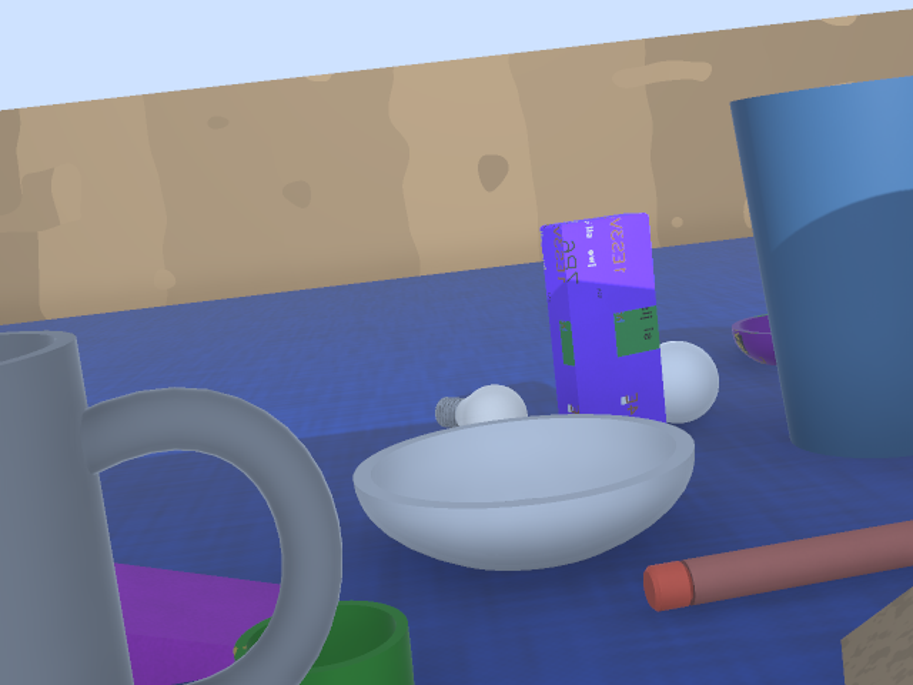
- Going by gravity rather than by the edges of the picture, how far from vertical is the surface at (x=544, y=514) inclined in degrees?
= 7
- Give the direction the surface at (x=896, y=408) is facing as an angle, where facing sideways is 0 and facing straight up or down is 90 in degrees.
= 6
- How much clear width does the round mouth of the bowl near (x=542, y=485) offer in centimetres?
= 8
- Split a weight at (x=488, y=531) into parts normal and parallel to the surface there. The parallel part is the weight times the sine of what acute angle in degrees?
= 71
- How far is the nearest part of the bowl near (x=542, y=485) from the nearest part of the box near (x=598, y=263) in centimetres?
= 1
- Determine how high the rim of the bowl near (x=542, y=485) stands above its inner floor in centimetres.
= 2
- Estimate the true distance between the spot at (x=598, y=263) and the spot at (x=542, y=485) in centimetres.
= 7
